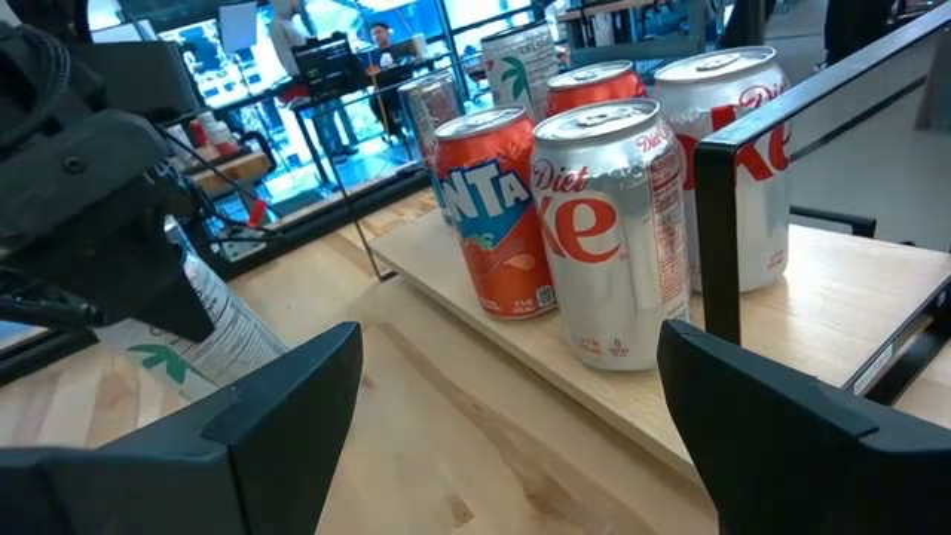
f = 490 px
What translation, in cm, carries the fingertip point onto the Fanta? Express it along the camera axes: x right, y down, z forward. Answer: 0.0, -4.9, 16.4
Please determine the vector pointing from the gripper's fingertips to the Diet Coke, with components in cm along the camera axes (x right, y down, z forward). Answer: 4.7, -3.5, 9.5
